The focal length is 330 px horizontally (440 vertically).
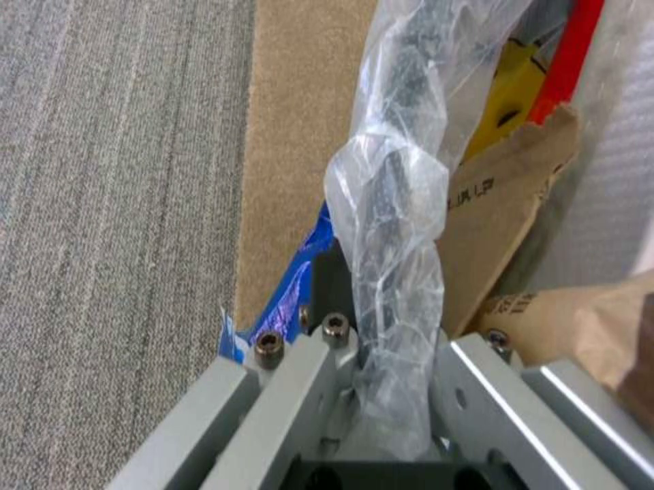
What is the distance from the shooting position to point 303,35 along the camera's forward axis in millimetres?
520

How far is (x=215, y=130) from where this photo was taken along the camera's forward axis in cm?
46.5

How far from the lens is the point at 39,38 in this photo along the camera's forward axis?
1.562 feet

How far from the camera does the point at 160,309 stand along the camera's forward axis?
0.391m

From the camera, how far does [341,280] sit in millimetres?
117

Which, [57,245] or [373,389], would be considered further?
[57,245]

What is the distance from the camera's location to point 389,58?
0.105 m

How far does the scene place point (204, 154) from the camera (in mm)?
453

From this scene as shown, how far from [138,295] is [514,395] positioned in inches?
16.35

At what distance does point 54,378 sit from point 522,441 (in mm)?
452

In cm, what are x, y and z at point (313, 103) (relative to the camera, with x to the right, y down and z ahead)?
(-1.8, -15.9, 48.7)

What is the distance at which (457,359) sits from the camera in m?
0.089

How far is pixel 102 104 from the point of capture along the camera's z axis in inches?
18.06

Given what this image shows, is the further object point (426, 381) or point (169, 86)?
point (169, 86)

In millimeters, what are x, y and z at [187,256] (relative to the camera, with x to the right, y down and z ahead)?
(-173, 9, 412)

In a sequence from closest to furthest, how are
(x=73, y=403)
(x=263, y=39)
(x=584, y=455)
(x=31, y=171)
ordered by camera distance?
(x=584, y=455), (x=73, y=403), (x=31, y=171), (x=263, y=39)

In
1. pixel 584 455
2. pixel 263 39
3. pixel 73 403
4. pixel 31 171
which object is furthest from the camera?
pixel 263 39

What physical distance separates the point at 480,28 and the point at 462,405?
8.5cm

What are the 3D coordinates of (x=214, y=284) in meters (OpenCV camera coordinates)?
(-0.136, 0.033, 0.405)

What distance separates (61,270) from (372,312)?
0.439 meters

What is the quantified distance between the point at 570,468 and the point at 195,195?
0.440 meters

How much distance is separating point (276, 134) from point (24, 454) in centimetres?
38.9

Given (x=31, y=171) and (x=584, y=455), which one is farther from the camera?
(x=31, y=171)
